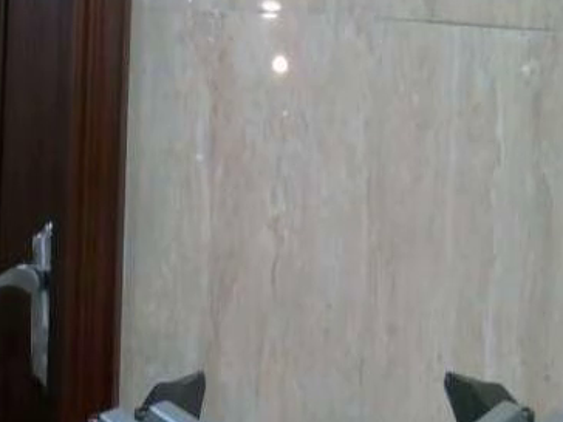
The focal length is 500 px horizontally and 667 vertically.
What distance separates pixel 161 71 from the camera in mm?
506

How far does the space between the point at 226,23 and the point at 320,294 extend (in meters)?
0.222

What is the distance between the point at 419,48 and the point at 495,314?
21.2cm

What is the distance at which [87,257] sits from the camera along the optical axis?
1.600 ft

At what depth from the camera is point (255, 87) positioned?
50.3 centimetres

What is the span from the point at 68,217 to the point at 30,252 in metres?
0.150

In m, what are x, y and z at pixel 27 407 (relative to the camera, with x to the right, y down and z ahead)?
(-0.300, 0.174, 0.602)

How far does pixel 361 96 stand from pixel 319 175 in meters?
0.072

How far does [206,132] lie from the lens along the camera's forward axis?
0.503 m

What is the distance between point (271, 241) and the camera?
499 millimetres

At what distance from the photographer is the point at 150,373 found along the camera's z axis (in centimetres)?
50.2

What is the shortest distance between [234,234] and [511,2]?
1.071 feet

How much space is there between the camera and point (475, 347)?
0.489m

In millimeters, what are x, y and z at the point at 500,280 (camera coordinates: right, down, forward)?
(218, 52, 490)

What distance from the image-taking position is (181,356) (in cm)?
50.1

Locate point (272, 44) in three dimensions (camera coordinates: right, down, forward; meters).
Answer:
(-0.007, -0.125, 0.503)

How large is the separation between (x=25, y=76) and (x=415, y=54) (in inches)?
17.75

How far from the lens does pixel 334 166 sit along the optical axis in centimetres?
49.8
